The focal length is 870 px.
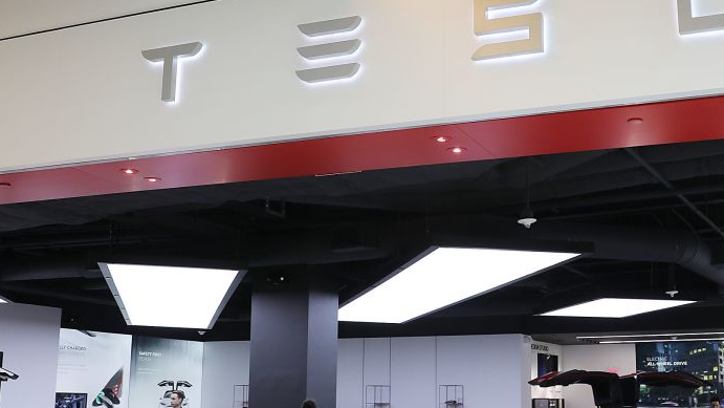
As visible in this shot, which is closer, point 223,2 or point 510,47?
point 510,47

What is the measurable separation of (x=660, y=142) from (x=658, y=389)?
666 inches

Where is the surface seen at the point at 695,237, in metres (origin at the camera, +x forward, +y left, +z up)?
(11.10, -4.36, -0.43)

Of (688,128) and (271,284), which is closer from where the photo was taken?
(688,128)

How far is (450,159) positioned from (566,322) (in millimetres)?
13565

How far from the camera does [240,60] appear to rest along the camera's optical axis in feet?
16.2

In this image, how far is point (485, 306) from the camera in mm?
17174

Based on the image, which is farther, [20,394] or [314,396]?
[20,394]

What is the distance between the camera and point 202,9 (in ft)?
16.8

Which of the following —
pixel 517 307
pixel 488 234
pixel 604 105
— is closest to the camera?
pixel 604 105

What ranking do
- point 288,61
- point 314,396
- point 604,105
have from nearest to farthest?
point 604,105, point 288,61, point 314,396

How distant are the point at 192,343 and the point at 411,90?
66.9ft

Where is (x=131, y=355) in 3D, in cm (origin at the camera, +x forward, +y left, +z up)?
(2228, 578, -382)

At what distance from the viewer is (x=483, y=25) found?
4382 mm

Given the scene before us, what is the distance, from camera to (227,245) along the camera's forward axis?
11.7 meters

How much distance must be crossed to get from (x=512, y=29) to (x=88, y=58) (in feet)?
8.46

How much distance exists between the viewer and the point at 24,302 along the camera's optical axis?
57.8 ft

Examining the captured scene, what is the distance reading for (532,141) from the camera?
458cm

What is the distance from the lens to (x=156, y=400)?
22.8 m

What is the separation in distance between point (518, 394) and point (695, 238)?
27.1 ft

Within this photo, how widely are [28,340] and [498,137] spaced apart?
15299 millimetres

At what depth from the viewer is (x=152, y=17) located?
524 centimetres

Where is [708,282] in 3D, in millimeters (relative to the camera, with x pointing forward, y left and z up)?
(14898, -6107, -1377)
